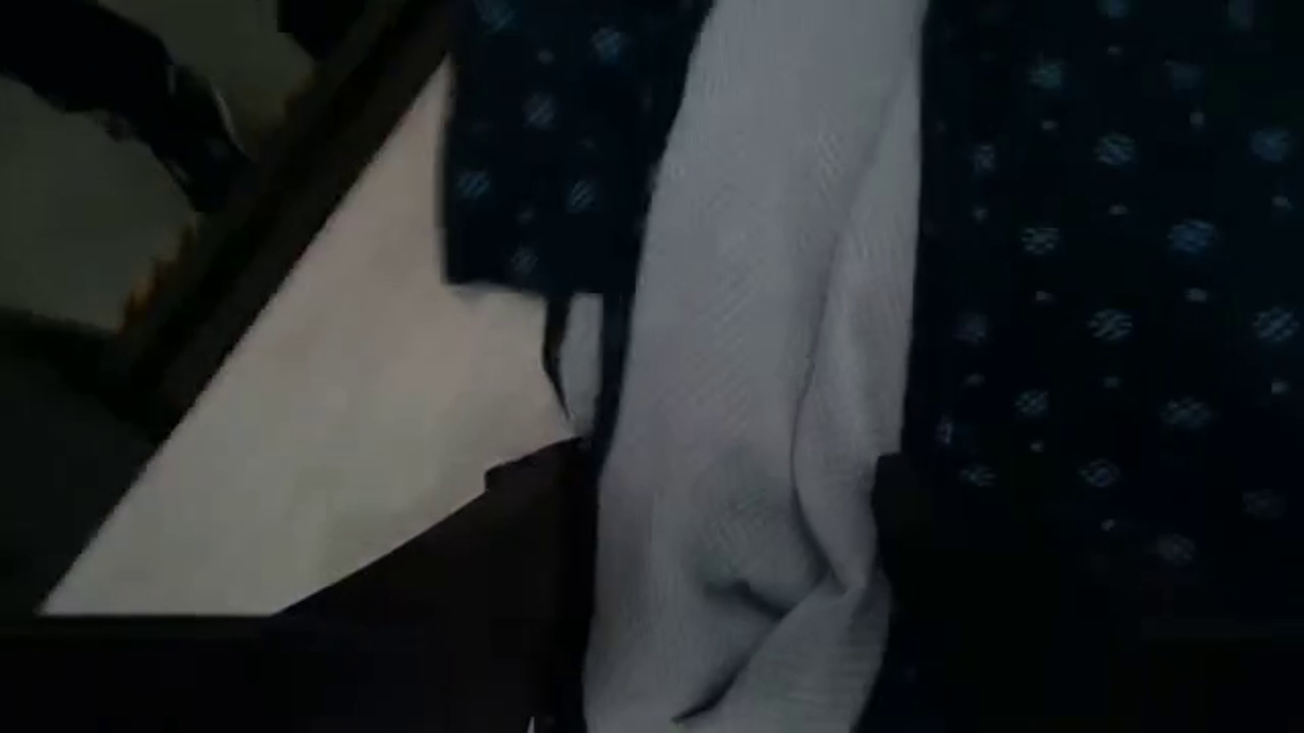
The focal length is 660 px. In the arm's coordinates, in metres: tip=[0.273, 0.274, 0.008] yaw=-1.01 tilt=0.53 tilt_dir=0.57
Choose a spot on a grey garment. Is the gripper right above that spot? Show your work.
Grey garment: pixel (740, 619)
Spot straight below the gripper: (717, 481)
Offset right in the image ≈ 0.004 m
Offset up in the image ≈ -0.022 m
Image right, in the arm's axes = (cos(yaw), sin(yaw)) = (cos(-1.01), sin(-1.01)) = (0.532, -0.847)
Image up, in the arm's axes = (-sin(yaw), cos(yaw)) = (0.847, 0.532)
Move = offset right × image right + offset up × image up = 0.004 × (0.532, -0.847) + (-0.022) × (0.847, 0.532) = (-0.017, -0.015) m
Target = tip + move = (0.273, 0.274) + (-0.017, -0.015) = (0.256, 0.259) m
Distance to move = √((-0.017)² + (-0.015)²) = 0.023 m
Lined up (within 0.02 m)? 0.023 ≥ 0.02, so no
